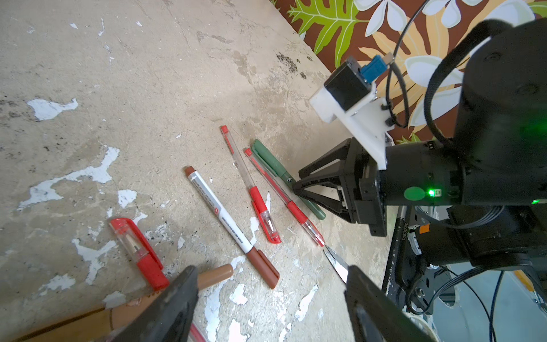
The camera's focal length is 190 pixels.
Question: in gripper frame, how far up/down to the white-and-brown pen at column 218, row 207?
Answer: Down by 3.0 centimeters

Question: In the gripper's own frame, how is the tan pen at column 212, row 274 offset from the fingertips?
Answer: Left by 4.7 centimeters, down by 5.1 centimeters, forward by 3.9 centimeters

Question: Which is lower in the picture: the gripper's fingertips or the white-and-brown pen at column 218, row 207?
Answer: The gripper's fingertips

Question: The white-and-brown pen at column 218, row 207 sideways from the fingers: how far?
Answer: Left by 5.3 centimeters

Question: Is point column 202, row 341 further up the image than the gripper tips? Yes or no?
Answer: No

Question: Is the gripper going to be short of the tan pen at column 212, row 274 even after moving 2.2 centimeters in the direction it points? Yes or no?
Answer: Yes

